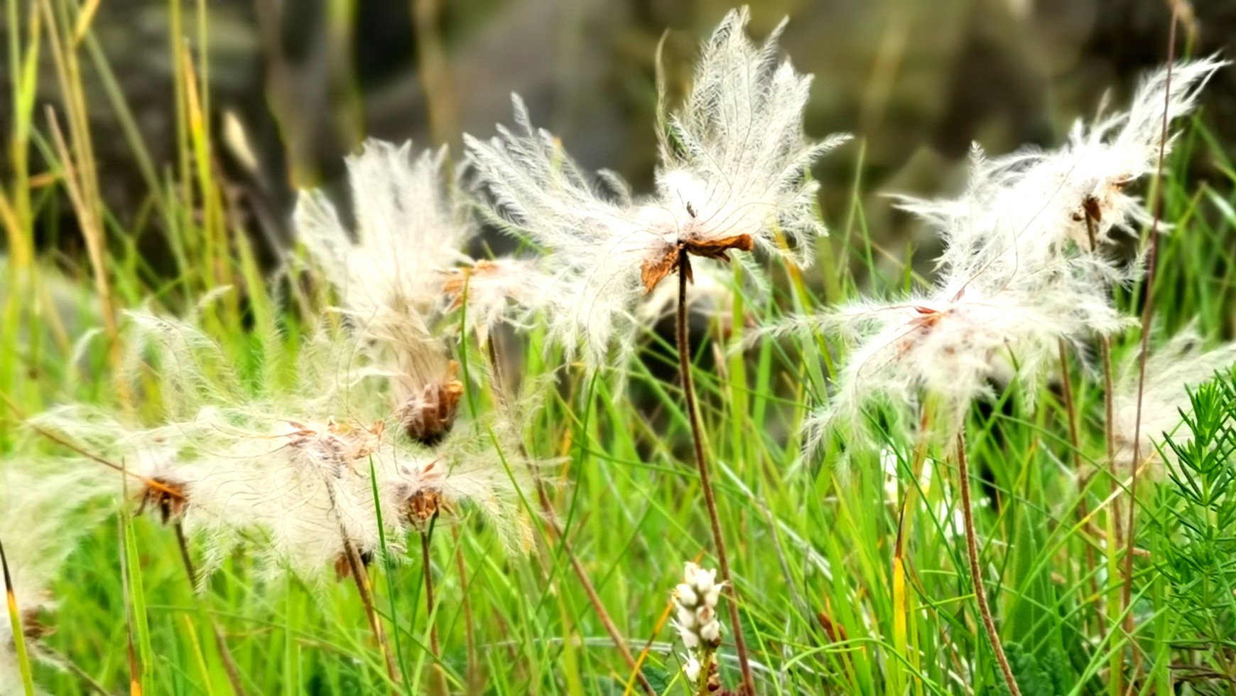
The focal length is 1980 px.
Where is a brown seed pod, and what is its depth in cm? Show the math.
Location: (690, 249)
Edges: (642, 273), (749, 236)
Span in the image = √((749 - 642)² + (273 - 236)²) = 113 px
True span ≈ 1.6 cm
Distance from the camera = focal length × true span / span in the image = 1980 × 1.6 / 113 = 28.0 cm
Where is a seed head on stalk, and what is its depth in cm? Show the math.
Location: (687, 204)
Edges: (544, 257), (806, 99)
Span in the image = √((806 - 544)² + (257 - 99)²) = 306 px
True span ≈ 4.5 cm
Distance from the camera = focal length × true span / span in the image = 1980 × 4.5 / 306 = 29.1 cm
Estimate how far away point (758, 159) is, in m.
0.292
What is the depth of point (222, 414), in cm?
31.2
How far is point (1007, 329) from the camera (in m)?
0.266
